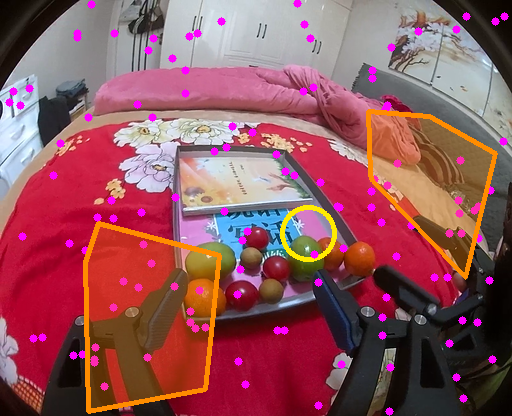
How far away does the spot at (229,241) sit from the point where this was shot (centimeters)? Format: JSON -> {"answer_cm": 23.6}
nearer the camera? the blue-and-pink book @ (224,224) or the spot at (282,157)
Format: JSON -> {"answer": "blue-and-pink book @ (224,224)"}
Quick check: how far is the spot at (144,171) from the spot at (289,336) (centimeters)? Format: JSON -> {"answer_cm": 31.5}
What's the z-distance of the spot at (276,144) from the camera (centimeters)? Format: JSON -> {"answer_cm": 44.7}
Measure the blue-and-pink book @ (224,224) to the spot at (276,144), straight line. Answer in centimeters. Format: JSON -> {"answer_cm": 28.5}
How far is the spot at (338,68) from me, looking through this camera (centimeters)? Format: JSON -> {"answer_cm": 203.4}
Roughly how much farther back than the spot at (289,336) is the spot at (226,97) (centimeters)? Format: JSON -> {"answer_cm": 42.8}
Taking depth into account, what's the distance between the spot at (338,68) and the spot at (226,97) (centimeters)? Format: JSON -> {"answer_cm": 262.9}
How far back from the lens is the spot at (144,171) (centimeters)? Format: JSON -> {"answer_cm": 28.7}
